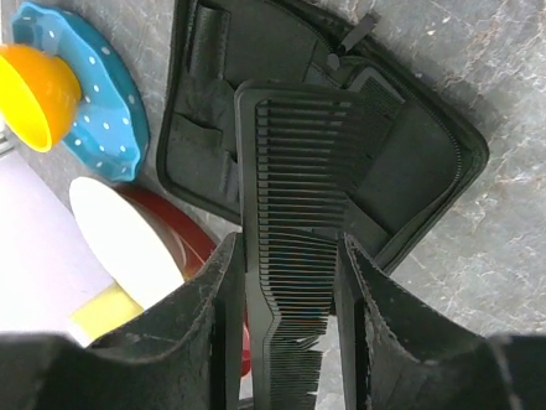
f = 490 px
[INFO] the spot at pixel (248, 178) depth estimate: 5 inches
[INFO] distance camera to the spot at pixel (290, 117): 5 inches
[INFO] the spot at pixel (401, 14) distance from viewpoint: 10 inches
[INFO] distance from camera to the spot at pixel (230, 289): 4 inches
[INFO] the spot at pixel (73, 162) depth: 26 inches
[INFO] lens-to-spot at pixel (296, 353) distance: 7 inches
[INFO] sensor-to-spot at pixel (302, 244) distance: 6 inches
